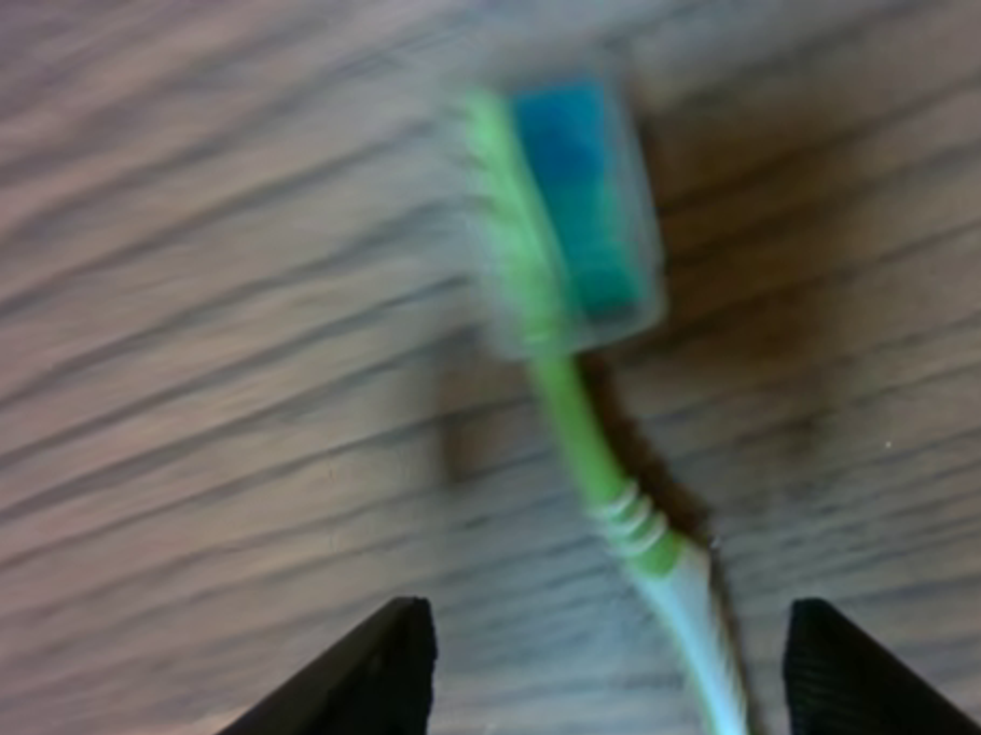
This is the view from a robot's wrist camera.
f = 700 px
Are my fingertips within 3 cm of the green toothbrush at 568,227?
No
